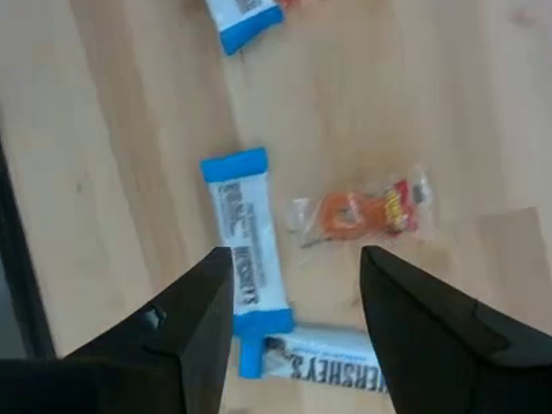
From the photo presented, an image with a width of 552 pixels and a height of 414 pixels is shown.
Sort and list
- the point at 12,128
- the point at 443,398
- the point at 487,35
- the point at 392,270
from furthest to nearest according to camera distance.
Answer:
the point at 12,128, the point at 487,35, the point at 392,270, the point at 443,398

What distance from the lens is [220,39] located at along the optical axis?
0.734 ft

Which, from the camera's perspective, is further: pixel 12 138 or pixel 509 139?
pixel 12 138

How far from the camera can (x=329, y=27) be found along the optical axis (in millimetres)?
216

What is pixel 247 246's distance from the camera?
22.6 cm

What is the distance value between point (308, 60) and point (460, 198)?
10.2 centimetres

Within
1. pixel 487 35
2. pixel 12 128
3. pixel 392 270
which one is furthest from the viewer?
pixel 12 128

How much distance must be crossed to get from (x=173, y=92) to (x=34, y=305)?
5.98 inches

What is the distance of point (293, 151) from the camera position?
226 mm

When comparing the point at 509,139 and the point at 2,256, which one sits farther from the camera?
the point at 2,256

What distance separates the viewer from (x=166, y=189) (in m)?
0.238

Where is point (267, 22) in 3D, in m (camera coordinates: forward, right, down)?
(0.213, -0.004, -0.091)

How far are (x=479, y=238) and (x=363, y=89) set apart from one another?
9.3 centimetres

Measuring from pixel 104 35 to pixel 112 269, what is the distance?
12.9cm

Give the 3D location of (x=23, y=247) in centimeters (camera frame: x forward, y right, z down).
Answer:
(25.5, -14.9, 2.4)

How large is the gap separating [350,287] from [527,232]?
0.293 feet

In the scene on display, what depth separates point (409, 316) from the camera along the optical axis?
8.1cm

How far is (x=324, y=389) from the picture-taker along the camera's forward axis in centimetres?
23.9

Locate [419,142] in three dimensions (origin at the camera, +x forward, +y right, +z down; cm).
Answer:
(21.6, 7.0, -3.2)

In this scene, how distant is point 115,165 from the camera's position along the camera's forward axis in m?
0.241

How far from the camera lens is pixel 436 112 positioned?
0.700ft

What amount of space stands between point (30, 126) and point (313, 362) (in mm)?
204

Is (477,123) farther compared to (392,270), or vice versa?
(477,123)
